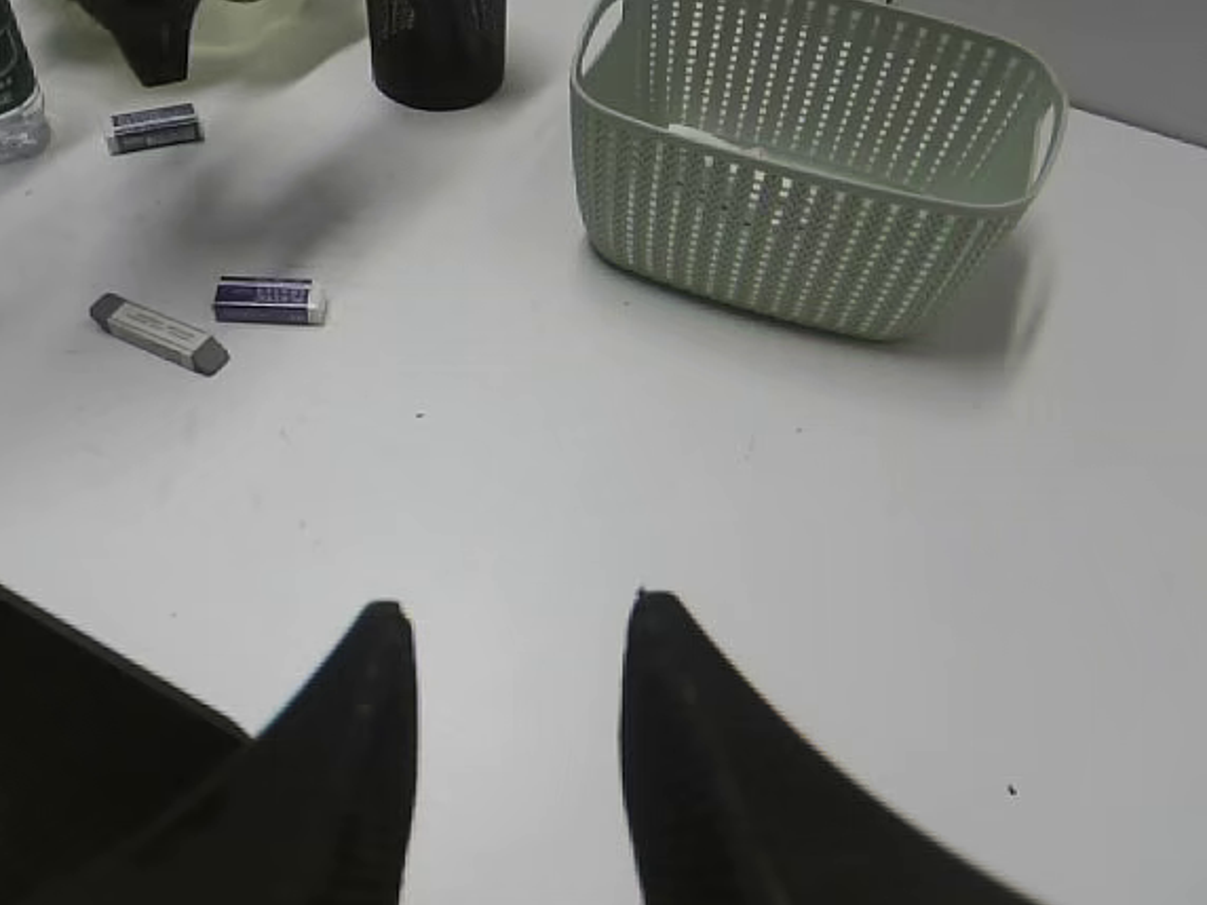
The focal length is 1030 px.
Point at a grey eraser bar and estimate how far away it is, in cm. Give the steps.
Pixel: (167, 338)
Endpoints: (91, 306), (226, 362)
Size in pixels = sqrt((226 - 91)^2 + (362 - 306)^2) = 146 px
True size: about 6.7 cm
Depth = focal length * true size / size in pixels = 1030 * 6.7 / 146 = 47.3 cm
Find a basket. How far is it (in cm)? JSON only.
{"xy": [908, 117], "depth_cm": 52.9}
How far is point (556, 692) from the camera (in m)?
0.37
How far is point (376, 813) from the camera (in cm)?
9.1
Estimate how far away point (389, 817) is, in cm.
10.0
